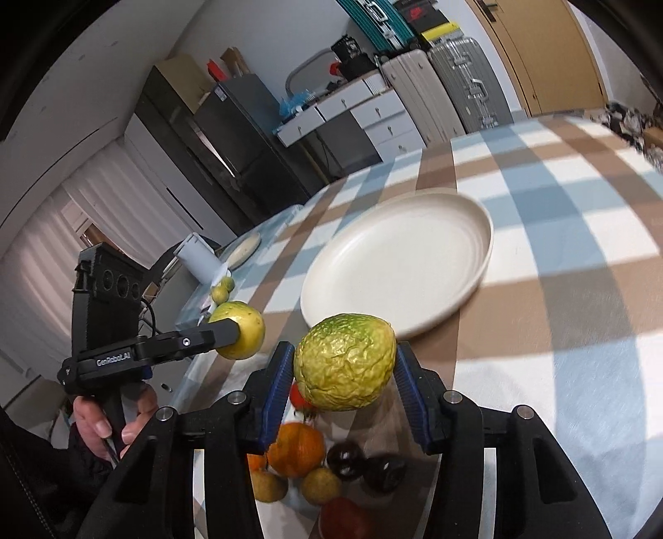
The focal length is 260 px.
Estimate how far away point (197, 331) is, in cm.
15.3
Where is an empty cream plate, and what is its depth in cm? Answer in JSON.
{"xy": [397, 257], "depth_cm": 26.0}
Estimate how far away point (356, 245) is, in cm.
31.3
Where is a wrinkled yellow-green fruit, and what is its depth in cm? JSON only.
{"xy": [344, 366], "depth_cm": 10.1}
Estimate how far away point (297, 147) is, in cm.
218.4
